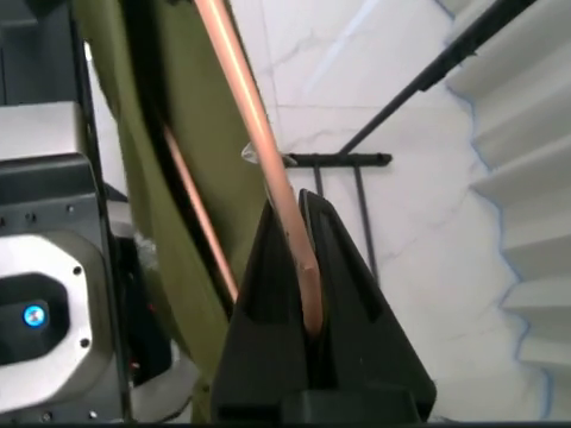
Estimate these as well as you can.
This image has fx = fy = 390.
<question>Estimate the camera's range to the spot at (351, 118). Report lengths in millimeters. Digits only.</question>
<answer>1325</answer>
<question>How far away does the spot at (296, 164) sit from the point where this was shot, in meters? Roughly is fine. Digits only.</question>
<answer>1.20</answer>
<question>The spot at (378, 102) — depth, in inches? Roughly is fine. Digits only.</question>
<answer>54</answer>
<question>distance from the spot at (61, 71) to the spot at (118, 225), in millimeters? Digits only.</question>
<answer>505</answer>
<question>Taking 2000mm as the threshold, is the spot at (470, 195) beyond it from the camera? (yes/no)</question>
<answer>No</answer>
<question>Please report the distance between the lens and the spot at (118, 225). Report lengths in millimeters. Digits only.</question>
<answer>792</answer>
